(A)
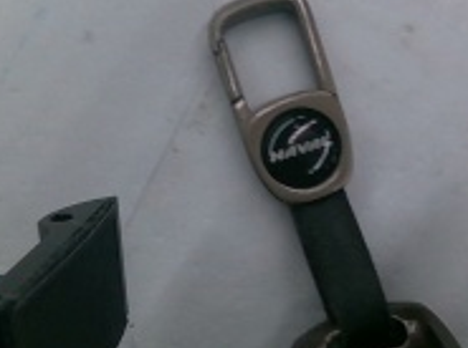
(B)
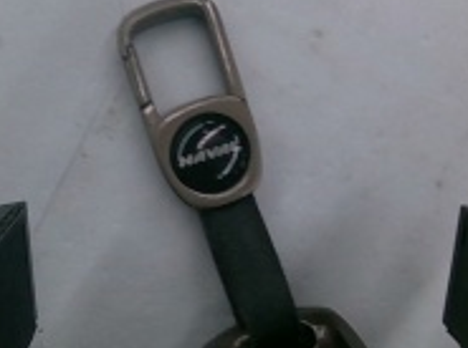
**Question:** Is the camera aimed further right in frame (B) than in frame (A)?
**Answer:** yes

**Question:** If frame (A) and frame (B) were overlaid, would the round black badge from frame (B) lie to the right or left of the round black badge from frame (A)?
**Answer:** left

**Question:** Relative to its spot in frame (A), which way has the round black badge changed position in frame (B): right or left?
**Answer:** left

